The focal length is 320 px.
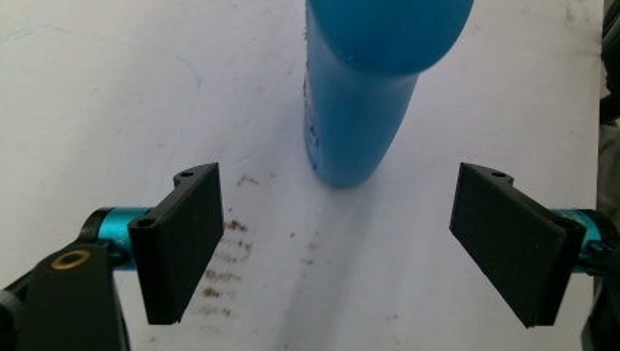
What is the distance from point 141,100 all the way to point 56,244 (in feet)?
0.393

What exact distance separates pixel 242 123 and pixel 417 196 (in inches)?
5.53

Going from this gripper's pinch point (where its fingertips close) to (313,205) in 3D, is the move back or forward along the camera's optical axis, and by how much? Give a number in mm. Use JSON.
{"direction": "forward", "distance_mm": 111}

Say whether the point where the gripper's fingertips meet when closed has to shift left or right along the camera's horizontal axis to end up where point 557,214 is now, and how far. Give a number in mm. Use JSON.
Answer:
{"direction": "right", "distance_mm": 48}

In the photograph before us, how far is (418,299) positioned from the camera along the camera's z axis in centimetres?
20.7

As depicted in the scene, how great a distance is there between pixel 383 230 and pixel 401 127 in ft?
0.259

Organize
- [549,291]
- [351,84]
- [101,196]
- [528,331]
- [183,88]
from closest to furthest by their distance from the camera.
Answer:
[549,291], [351,84], [528,331], [101,196], [183,88]

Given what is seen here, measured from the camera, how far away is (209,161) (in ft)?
0.767

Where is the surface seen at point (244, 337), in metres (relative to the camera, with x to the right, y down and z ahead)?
(-0.042, 0.103, 0.202)

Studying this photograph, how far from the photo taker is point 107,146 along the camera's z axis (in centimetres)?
23.8

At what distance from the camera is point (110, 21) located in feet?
0.884

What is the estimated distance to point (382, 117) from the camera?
132 millimetres

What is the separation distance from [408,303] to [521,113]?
169 millimetres

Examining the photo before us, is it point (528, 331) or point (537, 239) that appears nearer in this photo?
point (537, 239)

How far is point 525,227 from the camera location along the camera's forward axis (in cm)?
7.4

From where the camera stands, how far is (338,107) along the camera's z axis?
12.6 cm

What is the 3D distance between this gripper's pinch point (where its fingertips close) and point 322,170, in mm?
92

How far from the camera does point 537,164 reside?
23.2cm

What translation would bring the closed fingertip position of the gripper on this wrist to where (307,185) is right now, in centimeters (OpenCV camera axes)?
(-1.1, -0.1, 11.5)

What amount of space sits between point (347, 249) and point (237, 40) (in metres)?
0.190

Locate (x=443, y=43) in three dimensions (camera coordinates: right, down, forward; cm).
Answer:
(3.7, -3.7, 8.7)

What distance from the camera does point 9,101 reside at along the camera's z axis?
9.80 inches

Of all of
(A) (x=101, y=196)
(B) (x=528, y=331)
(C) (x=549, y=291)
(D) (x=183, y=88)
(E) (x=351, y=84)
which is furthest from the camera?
(D) (x=183, y=88)

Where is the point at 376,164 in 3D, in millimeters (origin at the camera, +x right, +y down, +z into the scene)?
(40, -7, 190)

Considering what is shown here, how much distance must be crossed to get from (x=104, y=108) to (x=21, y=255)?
0.117 meters

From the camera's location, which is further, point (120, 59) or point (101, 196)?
point (120, 59)

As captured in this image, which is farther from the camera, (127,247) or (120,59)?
(120,59)
